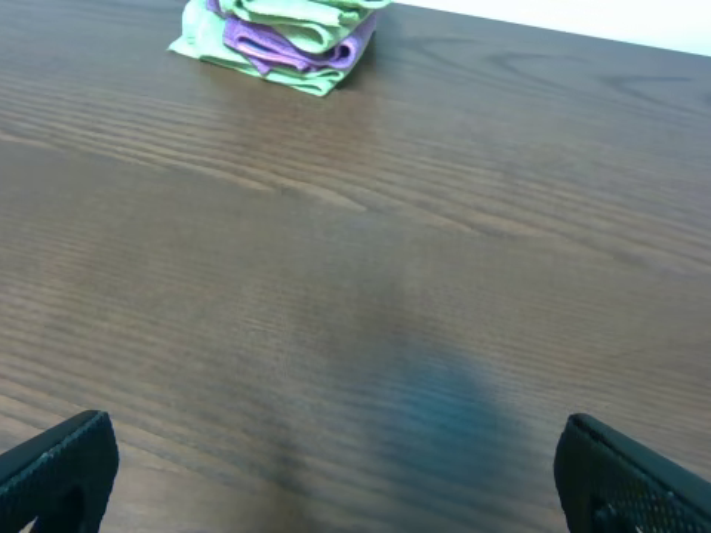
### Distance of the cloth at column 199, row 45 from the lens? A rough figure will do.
I'd estimate 16 in.

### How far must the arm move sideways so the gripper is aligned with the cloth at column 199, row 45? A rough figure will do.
Best guess: 5 in left.

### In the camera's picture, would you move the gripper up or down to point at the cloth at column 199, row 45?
Up, in its own frame.

